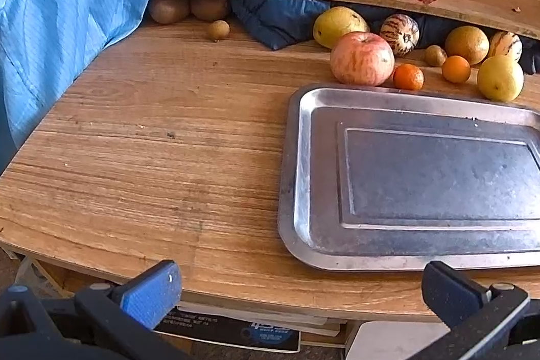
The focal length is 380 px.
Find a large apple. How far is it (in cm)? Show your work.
Location: (362, 58)
Endpoints: (330, 56), (394, 60)
Apparent span = sqrt((394 - 330)^2 + (60 - 56)^2) = 64 px
Physical span ≈ 6.6 cm
Depth = focal length * physical span / apparent span = 380 * 6.6 / 64 = 39.2 cm
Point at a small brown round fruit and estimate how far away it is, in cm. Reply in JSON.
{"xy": [217, 31], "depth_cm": 44.9}
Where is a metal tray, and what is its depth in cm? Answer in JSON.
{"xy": [393, 181], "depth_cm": 31.1}
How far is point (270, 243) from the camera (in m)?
0.263
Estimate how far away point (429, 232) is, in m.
0.277
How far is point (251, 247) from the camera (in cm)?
25.9
